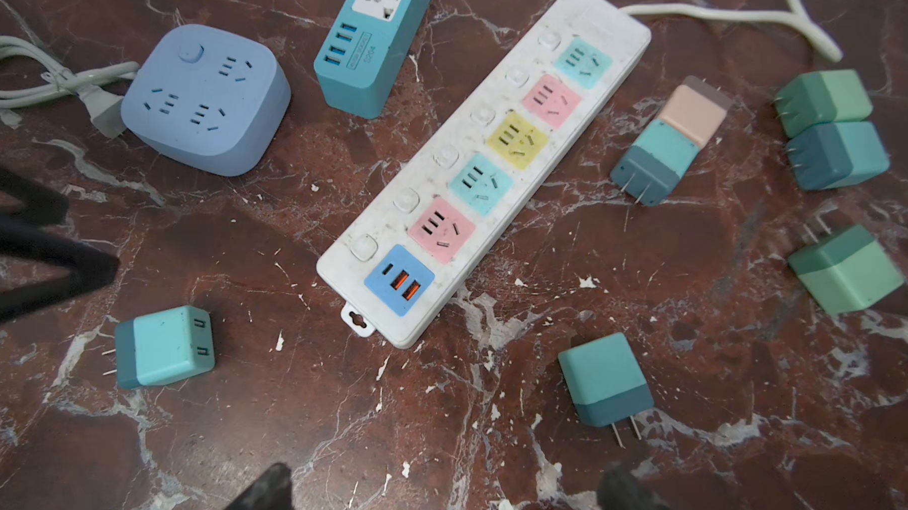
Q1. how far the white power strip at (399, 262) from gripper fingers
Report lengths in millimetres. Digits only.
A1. 146

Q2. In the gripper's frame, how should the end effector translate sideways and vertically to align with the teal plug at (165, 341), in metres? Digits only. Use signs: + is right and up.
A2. -0.170, -0.037

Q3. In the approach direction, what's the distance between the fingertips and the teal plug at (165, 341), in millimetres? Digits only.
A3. 116

